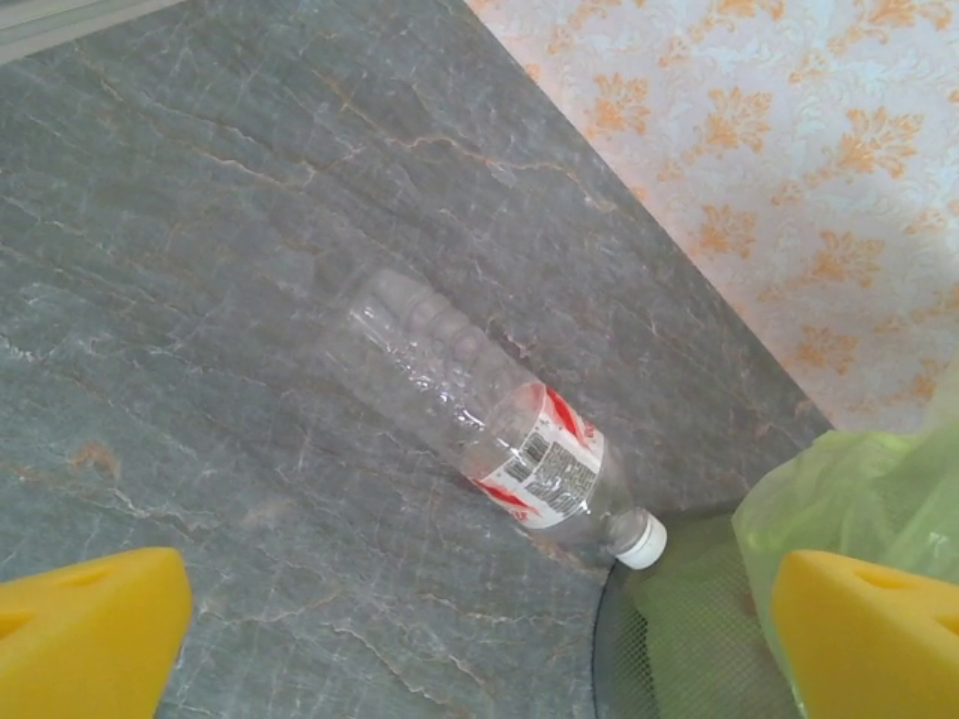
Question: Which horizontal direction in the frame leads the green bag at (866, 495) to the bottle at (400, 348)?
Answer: left

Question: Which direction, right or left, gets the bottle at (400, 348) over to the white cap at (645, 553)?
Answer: right

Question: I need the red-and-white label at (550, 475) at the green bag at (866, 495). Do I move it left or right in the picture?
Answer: right

